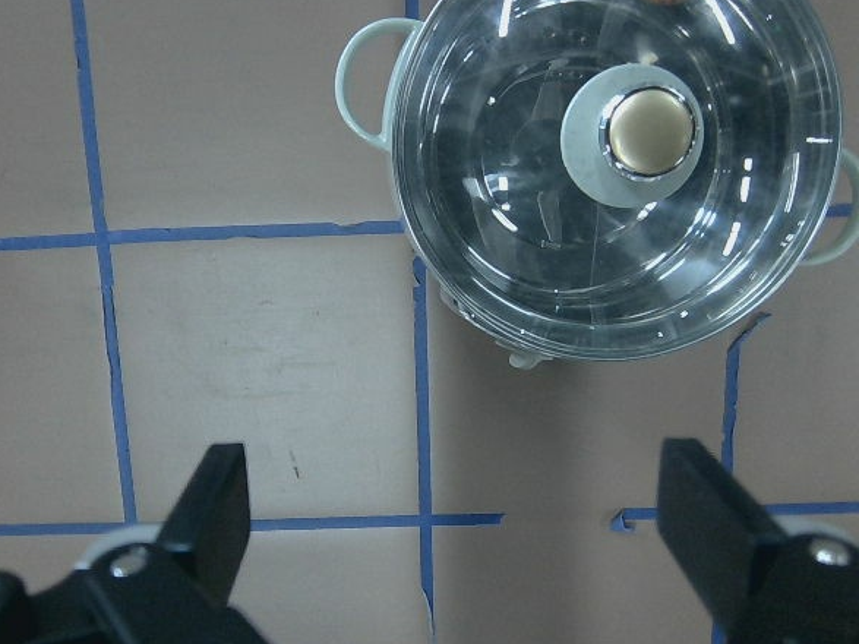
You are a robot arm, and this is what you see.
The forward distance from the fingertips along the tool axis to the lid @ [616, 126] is 169 millimeters.
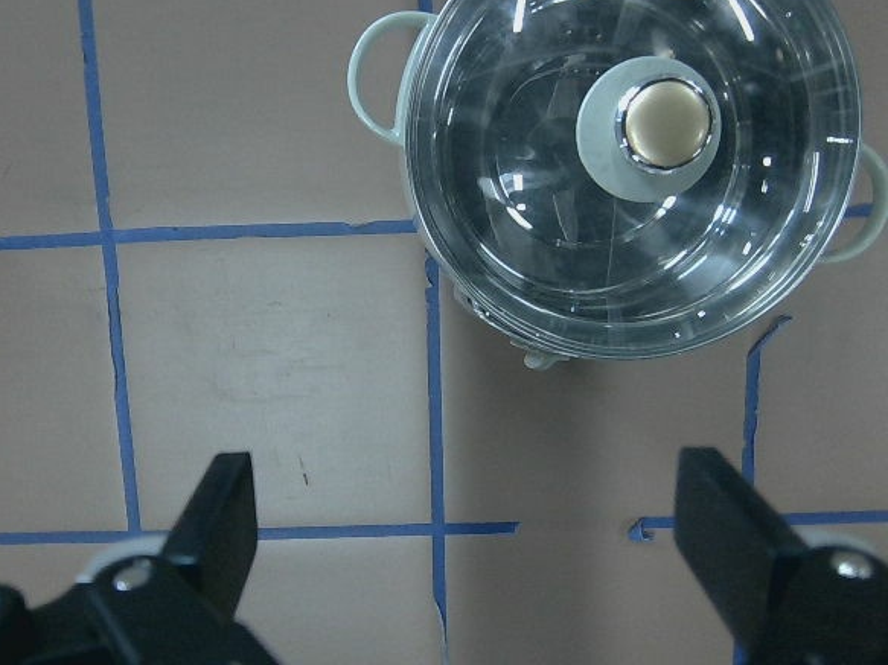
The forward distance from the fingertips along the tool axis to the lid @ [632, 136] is 178 millimeters.
